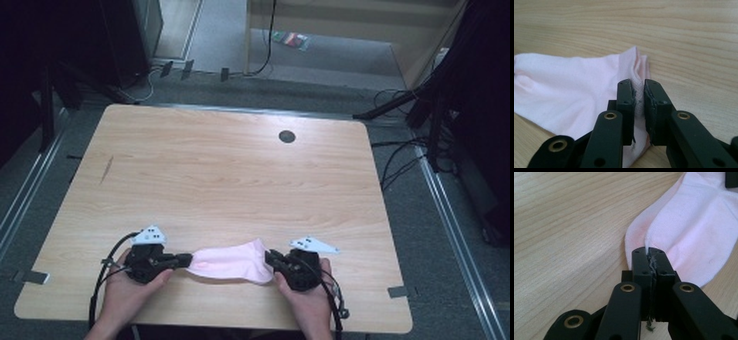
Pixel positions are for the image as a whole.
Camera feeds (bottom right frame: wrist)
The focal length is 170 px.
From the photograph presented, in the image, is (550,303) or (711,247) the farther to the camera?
(711,247)

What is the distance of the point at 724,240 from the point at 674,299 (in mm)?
122

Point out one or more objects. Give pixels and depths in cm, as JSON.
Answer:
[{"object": "sock", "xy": [694, 224], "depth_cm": 15.4}]

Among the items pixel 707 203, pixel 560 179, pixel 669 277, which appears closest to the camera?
pixel 669 277

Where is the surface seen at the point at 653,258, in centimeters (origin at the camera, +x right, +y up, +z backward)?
(1.5, -0.2, -9.3)

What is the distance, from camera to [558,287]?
0.103 metres

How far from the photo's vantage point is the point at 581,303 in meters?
0.102

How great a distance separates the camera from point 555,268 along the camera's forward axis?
10.7cm

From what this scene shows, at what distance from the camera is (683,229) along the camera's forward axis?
0.144 metres

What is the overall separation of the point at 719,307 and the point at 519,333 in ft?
0.451

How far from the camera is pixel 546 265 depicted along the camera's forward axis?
0.106 meters

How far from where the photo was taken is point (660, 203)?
0.158 metres

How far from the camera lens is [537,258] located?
4.18 inches

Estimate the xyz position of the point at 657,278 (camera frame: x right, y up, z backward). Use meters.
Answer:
(0.015, -0.011, -0.080)

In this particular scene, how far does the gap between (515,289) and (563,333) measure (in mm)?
60

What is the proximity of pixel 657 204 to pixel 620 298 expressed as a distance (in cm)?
11.6

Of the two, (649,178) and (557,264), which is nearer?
(557,264)

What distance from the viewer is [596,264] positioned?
0.117 meters
